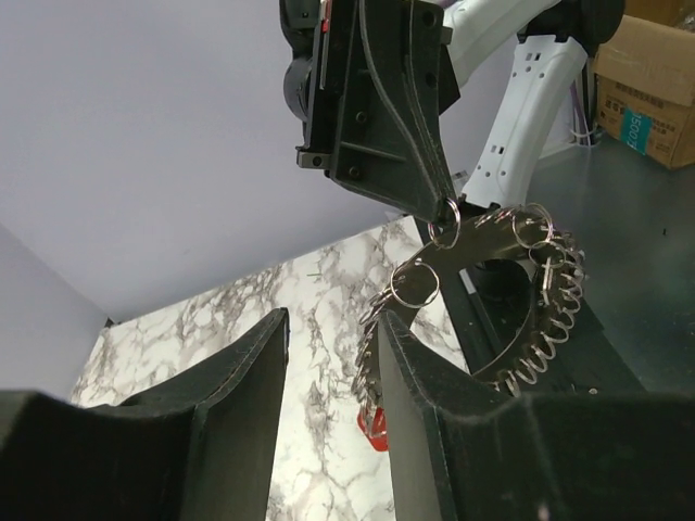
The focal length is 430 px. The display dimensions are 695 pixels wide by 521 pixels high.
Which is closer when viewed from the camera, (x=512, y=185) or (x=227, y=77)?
(x=512, y=185)

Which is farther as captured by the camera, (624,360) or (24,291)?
(24,291)

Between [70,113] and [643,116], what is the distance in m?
0.883

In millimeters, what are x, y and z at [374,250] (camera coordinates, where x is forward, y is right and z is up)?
(761, 42, 28)

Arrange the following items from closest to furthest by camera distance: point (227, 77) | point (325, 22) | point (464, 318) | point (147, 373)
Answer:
1. point (325, 22)
2. point (464, 318)
3. point (227, 77)
4. point (147, 373)

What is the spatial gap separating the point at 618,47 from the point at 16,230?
1.058 m

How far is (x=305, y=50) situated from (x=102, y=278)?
0.774 meters

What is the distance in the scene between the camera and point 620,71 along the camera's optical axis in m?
0.611

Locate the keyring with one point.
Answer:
[510,289]

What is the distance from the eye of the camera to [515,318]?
21.37 inches

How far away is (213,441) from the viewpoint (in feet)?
0.223

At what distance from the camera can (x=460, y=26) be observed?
354 mm

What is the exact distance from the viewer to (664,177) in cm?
62.0

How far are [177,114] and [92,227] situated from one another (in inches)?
11.72

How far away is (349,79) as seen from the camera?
227mm

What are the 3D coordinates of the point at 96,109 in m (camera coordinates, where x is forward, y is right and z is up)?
(0.671, -0.406, 0.250)

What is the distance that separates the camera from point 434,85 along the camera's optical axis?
8.87 inches

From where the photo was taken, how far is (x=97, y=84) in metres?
0.648
